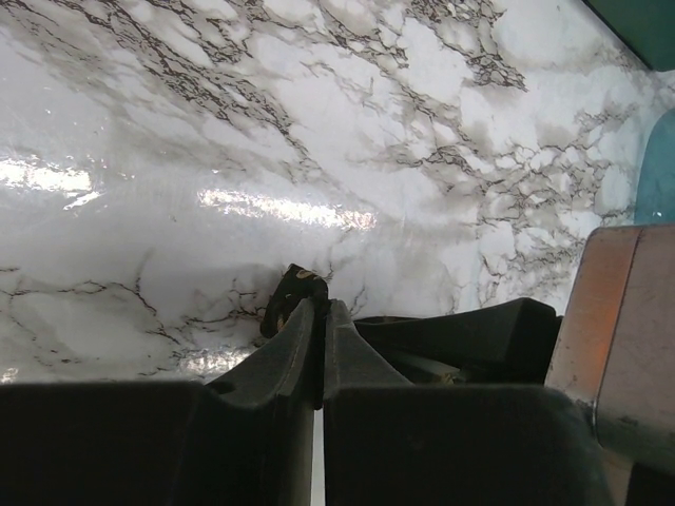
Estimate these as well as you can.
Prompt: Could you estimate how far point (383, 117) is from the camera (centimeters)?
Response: 23.5

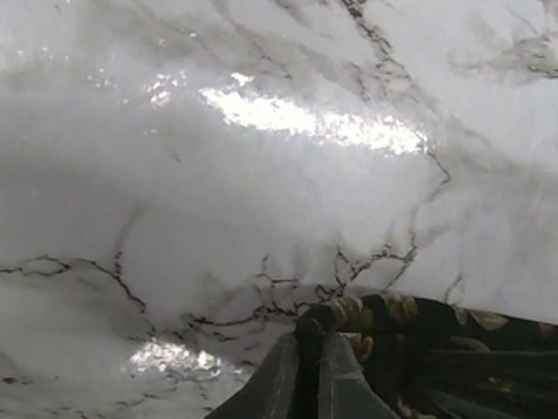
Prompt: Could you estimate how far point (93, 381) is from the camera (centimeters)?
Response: 16.9

